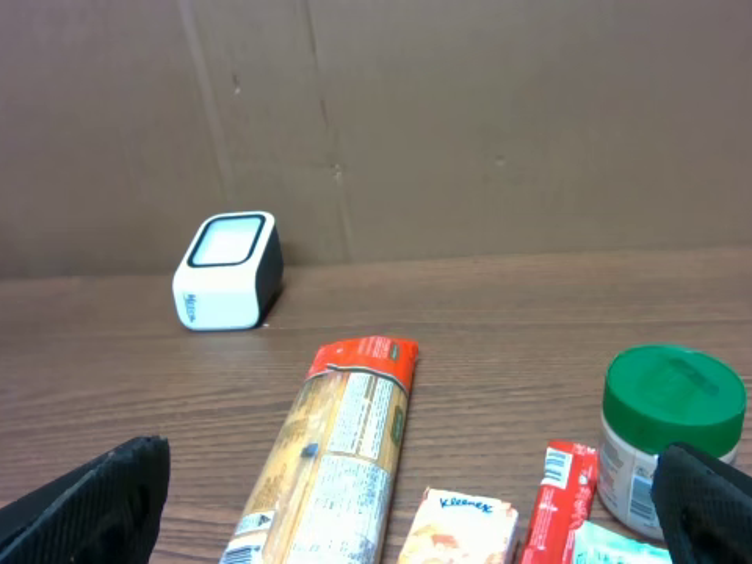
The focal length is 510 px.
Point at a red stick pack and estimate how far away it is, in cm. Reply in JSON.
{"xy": [560, 502], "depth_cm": 28.7}
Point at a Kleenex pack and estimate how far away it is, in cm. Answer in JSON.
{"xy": [456, 530], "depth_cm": 25.5}
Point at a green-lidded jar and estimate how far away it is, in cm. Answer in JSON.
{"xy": [674, 423], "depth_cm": 23.5}
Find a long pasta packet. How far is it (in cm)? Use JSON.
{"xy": [340, 455], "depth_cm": 30.2}
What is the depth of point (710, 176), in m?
0.562
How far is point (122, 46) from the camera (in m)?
0.574
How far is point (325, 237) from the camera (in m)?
0.649
